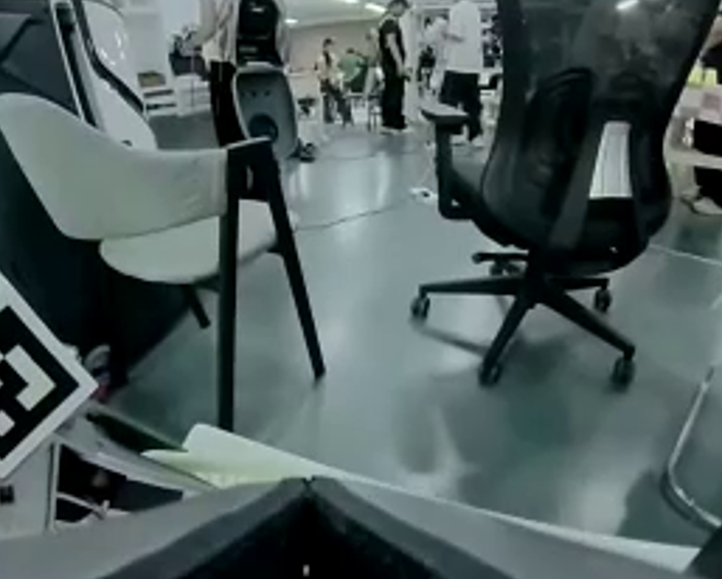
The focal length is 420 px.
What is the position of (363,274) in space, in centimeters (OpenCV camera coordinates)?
(1.2, -5.9, 163.6)

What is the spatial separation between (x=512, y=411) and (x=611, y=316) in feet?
1.97

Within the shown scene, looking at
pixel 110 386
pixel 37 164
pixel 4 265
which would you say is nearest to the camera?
pixel 37 164

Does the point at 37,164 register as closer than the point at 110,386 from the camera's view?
Yes

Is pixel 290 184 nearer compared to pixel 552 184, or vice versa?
pixel 552 184

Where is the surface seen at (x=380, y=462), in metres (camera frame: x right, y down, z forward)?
(0.046, 0.364, 0.864)

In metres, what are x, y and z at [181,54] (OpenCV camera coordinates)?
(-1.206, -1.616, 2.495)

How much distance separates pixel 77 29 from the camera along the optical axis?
0.81 m

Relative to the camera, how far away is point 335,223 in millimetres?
2127

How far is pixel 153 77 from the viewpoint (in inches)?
87.89

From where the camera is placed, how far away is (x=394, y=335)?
1.27 m

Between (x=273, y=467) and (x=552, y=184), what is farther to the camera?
(x=552, y=184)

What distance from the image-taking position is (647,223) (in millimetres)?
857

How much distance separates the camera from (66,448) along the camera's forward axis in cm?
17.0

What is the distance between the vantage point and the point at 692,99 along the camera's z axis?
138.8cm

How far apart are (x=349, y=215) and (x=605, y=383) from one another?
5.009ft

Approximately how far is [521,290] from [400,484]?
0.66 metres

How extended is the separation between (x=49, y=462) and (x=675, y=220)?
9.066ft

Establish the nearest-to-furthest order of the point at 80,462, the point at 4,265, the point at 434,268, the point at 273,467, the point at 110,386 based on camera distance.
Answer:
the point at 80,462 → the point at 273,467 → the point at 4,265 → the point at 110,386 → the point at 434,268

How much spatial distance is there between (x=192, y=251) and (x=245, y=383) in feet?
1.53

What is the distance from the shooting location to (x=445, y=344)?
4.011 ft

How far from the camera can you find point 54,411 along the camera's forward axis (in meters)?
0.16

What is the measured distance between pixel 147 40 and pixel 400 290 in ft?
7.38
